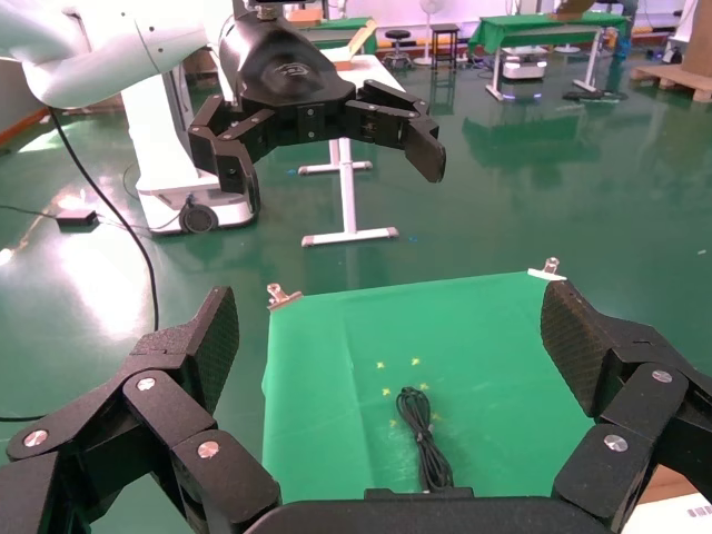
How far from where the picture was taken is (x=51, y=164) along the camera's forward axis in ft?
5.818

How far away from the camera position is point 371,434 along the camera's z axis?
54.4 cm

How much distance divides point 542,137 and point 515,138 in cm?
10.9

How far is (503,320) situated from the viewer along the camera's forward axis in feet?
2.299

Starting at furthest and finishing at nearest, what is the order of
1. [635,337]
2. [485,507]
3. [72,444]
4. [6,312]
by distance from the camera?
[6,312]
[635,337]
[72,444]
[485,507]

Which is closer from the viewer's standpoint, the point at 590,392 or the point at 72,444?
the point at 72,444

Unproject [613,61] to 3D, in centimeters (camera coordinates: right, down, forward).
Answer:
(162.5, -129.5, 304.3)

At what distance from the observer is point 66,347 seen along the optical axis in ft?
2.979

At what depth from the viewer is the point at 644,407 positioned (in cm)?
9.0

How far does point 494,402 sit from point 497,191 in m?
1.038

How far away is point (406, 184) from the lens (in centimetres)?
156.2

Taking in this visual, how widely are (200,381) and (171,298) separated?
1.003 m

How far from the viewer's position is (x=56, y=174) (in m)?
1.700

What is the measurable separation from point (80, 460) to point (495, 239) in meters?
1.239

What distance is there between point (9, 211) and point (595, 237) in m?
1.667

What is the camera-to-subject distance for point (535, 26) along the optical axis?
2518mm

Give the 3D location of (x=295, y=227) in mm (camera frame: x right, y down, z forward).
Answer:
(-166, -108, 1337)

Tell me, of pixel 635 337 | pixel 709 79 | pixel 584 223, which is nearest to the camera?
pixel 635 337

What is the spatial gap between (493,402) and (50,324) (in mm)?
876

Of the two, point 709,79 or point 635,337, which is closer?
point 635,337

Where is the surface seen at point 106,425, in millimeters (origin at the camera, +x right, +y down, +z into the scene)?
(-49, 31, 95)

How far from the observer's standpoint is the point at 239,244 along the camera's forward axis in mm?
1262

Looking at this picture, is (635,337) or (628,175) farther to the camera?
(628,175)
